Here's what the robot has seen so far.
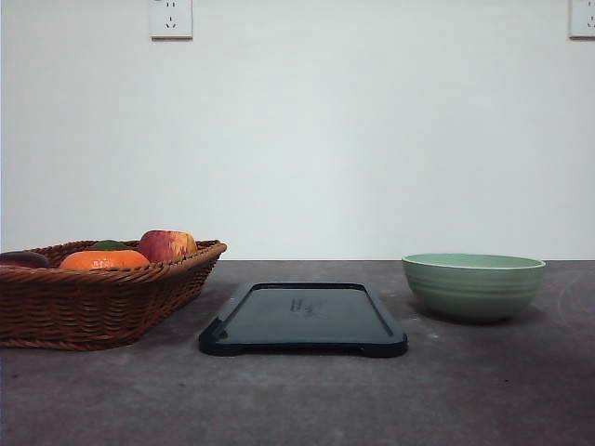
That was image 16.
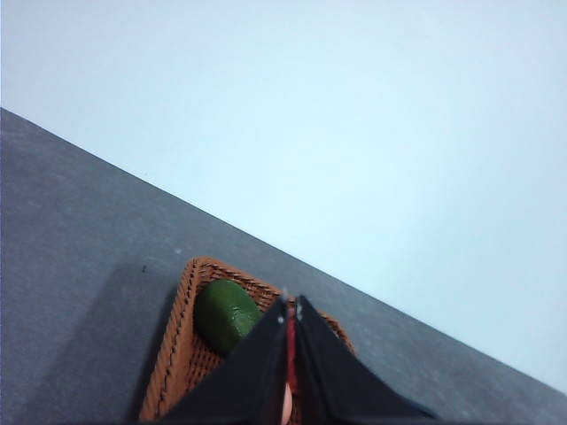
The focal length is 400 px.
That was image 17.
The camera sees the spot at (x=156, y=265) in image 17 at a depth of 19.3 inches.
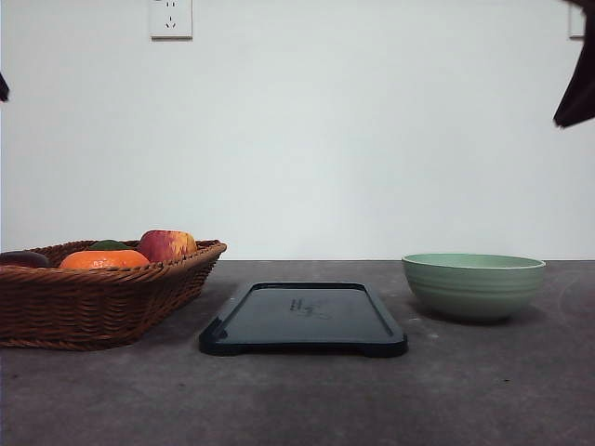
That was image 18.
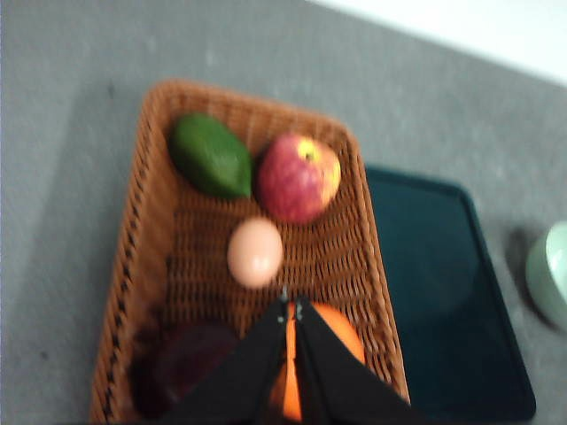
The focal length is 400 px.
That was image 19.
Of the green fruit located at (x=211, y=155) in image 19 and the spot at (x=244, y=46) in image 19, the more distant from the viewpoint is the spot at (x=244, y=46) in image 19.
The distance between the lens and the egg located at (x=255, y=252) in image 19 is 11.9 inches.
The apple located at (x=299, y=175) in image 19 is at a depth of 12.7 inches.
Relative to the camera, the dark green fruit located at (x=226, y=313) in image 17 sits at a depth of 14.6 inches.
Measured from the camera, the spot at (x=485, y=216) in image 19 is 20.1 inches away.
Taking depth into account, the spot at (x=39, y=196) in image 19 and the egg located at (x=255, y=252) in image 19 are 6.9 inches apart.
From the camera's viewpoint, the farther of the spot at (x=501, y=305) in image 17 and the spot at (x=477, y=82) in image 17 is the spot at (x=501, y=305) in image 17.
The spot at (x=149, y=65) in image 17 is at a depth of 25.3 inches.
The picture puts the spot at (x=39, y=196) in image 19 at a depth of 12.4 inches.
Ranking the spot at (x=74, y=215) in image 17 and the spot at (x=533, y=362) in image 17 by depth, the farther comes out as the spot at (x=533, y=362) in image 17.
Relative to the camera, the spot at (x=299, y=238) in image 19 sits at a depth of 14.7 inches.
